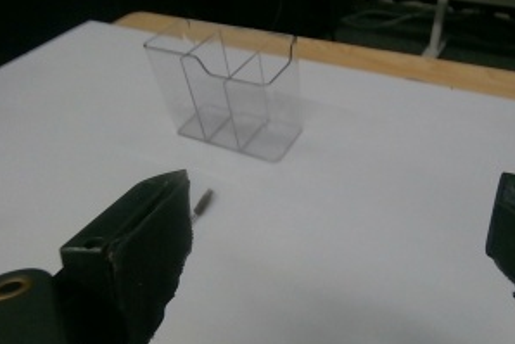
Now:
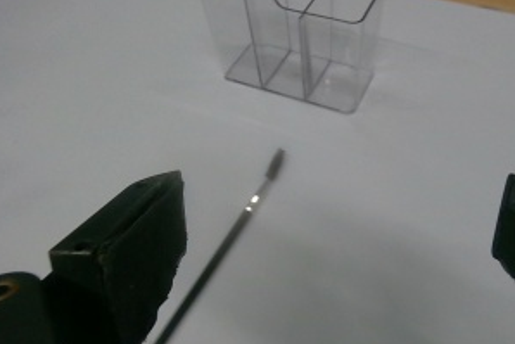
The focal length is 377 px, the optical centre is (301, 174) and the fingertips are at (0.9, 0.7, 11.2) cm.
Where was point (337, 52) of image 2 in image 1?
[274, 113]
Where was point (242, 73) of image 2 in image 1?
[193, 129]
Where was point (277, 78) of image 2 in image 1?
[221, 134]
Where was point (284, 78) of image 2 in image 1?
[227, 134]
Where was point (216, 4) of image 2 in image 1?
[164, 73]
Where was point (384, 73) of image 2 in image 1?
[311, 129]
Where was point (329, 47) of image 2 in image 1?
[266, 109]
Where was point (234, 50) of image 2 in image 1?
[185, 112]
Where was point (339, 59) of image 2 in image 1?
[276, 119]
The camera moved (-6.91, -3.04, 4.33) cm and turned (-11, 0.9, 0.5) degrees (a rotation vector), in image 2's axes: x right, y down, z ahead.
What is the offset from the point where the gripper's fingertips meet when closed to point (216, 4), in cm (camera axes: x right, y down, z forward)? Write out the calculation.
Same point in image 1: (164, 73)
Lens distortion: small
Corrected for the turn = (164, 73) rotated by (11, -0.9, -0.5) degrees = (145, -9)
Shift in x = 145 − 216 = -71 px
Pixels from centre = 145 − 301 = -156 px
Depth = (focal length × move right − pixels from centre × move ahead) ÷ shift = (377 × (-6.91) − (-156) × 4.33) ÷ (-71) = (-2605.07 − (-675.48)) ÷ (-71) = -1929.59 ÷ (-71) = 27.2 cm
Right of the camera = (x − centre x) × depth ÷ focal length = (216 − 301) × 27.2 ÷ 377 = -6.1 cm
Down from the camera = (y − centre y) × depth ÷ focal length = (4 − 174) × 27.2 ÷ 377 = -12.3 cm
From the fingertips = (right, down, depth) − fingertips = (-6.1, -12.3, 27.2) − (0.9, 0.7, 11.2) = (-7.0, -13.0, 16.0) cm
Between the fingers? no
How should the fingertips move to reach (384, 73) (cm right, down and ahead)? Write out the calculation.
Same point in image 1: (311, 129)
Lens distortion: small
Corrected for the turn = (311, 129) rotated by (11, -0.9, -0.5) degrees = (305, 53)
Shift in x = 305 − 384 = -79 px
Pixels from centre = 305 − 301 = 4 px
Depth = (focal length × move right − pixels from centre × move ahead) ÷ shift = (377 × (-6.91) − 4 × 4.33) ÷ (-79) = (-2605.07 − 17.32) ÷ (-79) = -2622.39 ÷ (-79) = 33.2 cm
Right of the camera = (x − centre x) × depth ÷ focal length = (384 − 301) × 33.2 ÷ 377 = 7.3 cm
Down from the camera = (y − centre y) × depth ÷ focal length = (73 − 174) × 33.2 ÷ 377 = -8.9 cm
From the fingertips = (right, down, depth) − fingertips = (7.3, -8.9, 33.2) − (0.9, 0.7, 11.2) = (6.4, -9.6, 22.0) cm
Between the fingers? no
